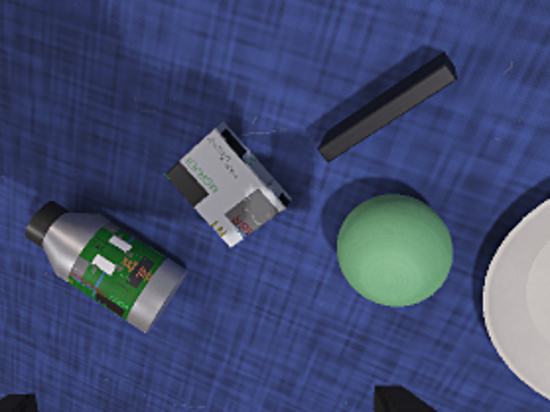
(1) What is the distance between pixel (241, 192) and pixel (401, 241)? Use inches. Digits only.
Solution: 3.8
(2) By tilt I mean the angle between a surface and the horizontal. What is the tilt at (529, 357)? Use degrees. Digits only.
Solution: 31
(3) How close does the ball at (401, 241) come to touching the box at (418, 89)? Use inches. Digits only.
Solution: 1.1
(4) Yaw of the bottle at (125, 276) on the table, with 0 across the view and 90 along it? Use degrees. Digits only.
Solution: 29
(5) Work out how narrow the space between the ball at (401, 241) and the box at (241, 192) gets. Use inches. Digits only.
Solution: 1.4
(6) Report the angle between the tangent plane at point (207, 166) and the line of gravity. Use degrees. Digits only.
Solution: 90
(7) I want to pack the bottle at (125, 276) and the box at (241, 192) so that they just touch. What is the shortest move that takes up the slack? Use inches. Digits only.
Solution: 1.5
